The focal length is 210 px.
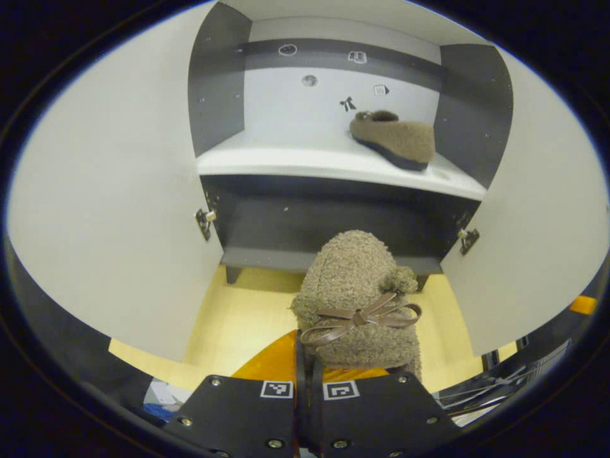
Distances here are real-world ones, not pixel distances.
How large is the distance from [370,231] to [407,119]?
32.9 centimetres

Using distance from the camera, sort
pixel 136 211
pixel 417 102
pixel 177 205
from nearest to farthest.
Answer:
pixel 136 211
pixel 177 205
pixel 417 102

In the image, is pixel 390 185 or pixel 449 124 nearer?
pixel 449 124

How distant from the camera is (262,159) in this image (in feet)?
0.879

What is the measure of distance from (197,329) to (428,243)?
0.529 meters

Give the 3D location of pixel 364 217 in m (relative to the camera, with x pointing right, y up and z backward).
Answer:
(0.137, 0.029, -0.455)

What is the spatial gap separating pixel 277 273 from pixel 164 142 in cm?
37.3

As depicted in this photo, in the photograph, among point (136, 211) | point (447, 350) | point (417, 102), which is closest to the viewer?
point (136, 211)

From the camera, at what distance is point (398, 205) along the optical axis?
49.6 cm

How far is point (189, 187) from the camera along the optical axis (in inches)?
9.32

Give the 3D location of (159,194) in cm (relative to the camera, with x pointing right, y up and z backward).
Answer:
(-16.2, 4.4, -18.0)

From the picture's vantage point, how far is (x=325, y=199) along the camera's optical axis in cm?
51.1

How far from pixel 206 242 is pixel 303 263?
6.67 inches

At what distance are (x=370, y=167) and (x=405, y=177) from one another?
5.1 centimetres

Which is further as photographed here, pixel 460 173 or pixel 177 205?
pixel 460 173

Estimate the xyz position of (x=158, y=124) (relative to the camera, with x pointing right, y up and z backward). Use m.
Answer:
(-0.155, 0.126, -0.145)

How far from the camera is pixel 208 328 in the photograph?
325mm

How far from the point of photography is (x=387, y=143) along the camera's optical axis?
24.2 cm

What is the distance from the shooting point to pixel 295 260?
35.8cm

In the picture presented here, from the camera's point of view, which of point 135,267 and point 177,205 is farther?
point 177,205

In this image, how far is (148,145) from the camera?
143mm

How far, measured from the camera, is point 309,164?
0.838ft

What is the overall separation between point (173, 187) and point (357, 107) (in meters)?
0.419
